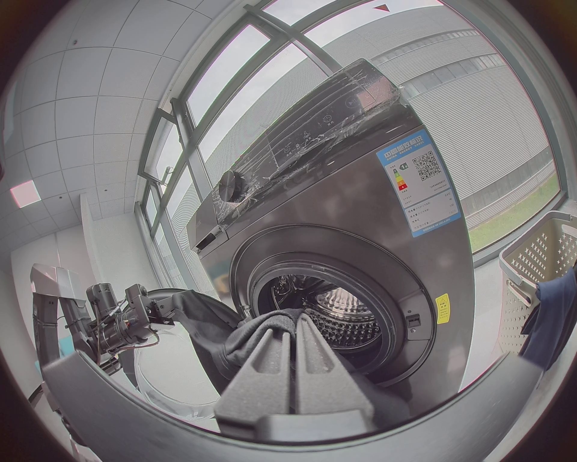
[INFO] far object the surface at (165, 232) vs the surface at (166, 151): the surface at (165, 232)
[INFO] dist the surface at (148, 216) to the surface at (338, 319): 4.38 metres
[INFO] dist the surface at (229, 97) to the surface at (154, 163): 2.03 metres
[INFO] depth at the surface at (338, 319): 0.52 metres
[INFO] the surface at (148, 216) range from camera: 2.96 metres
